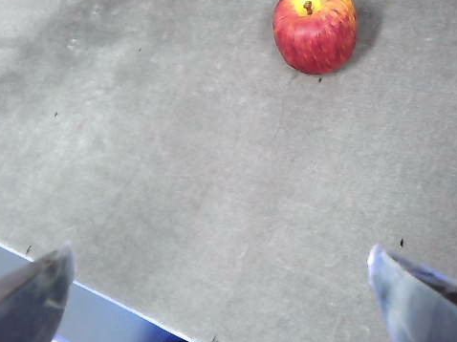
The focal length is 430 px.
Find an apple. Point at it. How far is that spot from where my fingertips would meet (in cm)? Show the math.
Where the fingertips would meet: at (225, 257), depth ≈ 13.4 cm
Apple: at (315, 15), depth ≈ 35.0 cm
Ahead = object depth - fingertip depth = 35.0 - 13.4 = 21.6 cm
Right of the fingertips ≈ 7.2 cm
Down from the fingertips ≈ -15.5 cm
Straight-line distance = sqrt(ahead^2 + right^2 + down^2) = sqrt(21.6^2 + 7.2^2 + (-15.5)^2) = 27.5 cm
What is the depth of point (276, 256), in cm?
34.9
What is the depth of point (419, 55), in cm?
37.5
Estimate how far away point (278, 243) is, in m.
0.353
